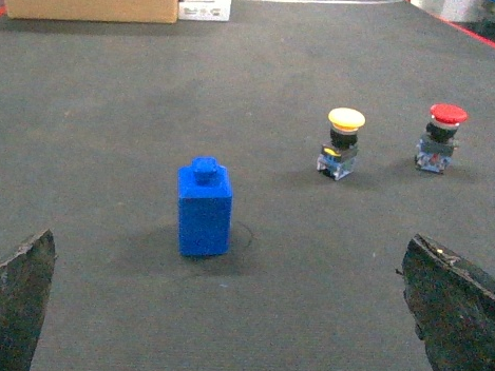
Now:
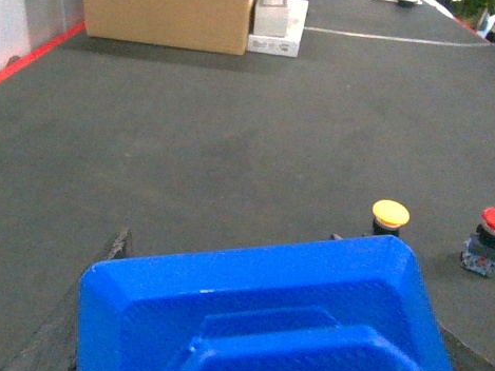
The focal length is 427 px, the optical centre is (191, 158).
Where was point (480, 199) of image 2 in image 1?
[422, 115]
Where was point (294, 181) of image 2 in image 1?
[245, 118]
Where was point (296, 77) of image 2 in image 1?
[231, 36]
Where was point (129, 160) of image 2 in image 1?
[69, 118]
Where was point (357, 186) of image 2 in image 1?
[307, 116]
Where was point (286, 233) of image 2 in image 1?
[245, 161]
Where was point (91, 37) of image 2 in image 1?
[13, 19]
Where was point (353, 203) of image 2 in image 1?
[305, 130]
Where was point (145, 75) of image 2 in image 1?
[75, 46]
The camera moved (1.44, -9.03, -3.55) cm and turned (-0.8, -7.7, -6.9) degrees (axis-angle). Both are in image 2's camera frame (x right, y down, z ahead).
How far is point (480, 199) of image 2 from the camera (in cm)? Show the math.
Same point in image 1: (422, 115)
Lens distortion: small
With the camera's turn undone = (422, 115) rotated by (0.8, 7.7, 6.9) degrees = (507, 139)
Parallax in y = 139 - 199 = -60 px
Pixels from centre = 139 - 158 = -19 px
Depth = (focal length * move down - pixels from centre * move ahead) / parallax = (427 * (-9.03) - (-19) * (-3.55)) / (-60) = (-3855.81 - 67.45) / (-60) = -3923.26 / (-60) = 65.4 cm
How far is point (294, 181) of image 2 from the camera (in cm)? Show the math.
Same point in image 1: (245, 118)
Lens distortion: small
With the camera's turn undone = (245, 118) rotated by (0.8, 7.7, 6.9) degrees = (310, 121)
Parallax in y = 121 - 181 = -60 px
Pixels from centre = 121 - 158 = -37 px
Depth = (focal length * move down - pixels from centre * move ahead) / parallax = (427 * (-9.03) - (-37) * (-3.55)) / (-60) = (-3855.81 - 131.35) / (-60) = -3987.16 / (-60) = 66.5 cm
